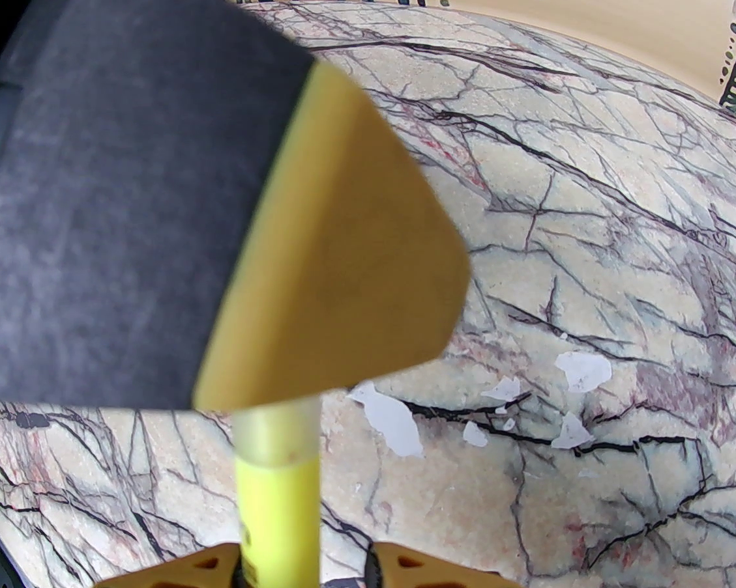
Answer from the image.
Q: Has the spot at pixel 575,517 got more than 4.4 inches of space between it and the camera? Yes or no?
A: Yes
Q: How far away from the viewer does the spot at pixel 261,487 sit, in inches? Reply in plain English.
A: Depth: 2.6 inches.
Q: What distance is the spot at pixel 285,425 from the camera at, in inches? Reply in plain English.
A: The camera is 2.5 inches from the spot at pixel 285,425.
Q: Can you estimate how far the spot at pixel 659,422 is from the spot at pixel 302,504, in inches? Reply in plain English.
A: Estimated: 9.0 inches.
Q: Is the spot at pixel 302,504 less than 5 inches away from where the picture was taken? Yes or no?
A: Yes
